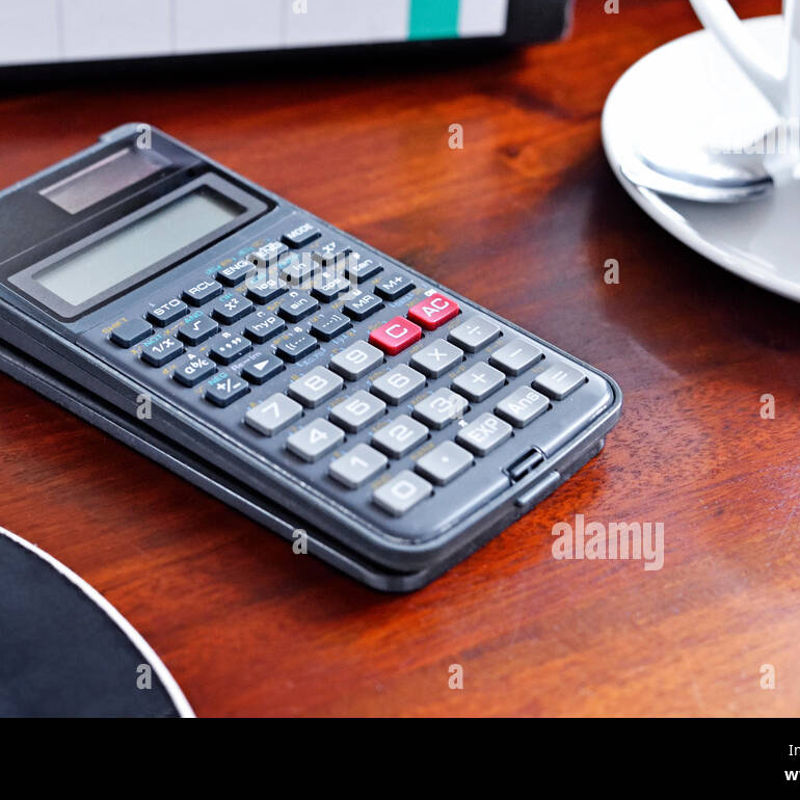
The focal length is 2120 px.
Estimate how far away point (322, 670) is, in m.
0.347
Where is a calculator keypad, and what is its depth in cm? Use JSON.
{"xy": [356, 375], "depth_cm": 37.6}
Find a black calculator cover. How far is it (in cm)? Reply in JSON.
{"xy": [212, 427], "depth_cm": 36.9}
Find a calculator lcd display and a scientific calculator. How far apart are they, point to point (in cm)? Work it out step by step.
Calculator lcd display: at (137, 244), depth ≈ 40.8 cm
Scientific calculator: at (262, 356), depth ≈ 38.0 cm
Offset in the image plane ≈ 3.2 cm
Depth offset = 40.8 − 38.0 = 2.8 cm
Distance = √(offset in the image plane² + depth offset²) = √(3.2² + 2.8²) = 4.3 cm
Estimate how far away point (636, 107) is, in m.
0.466
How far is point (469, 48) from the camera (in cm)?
49.9
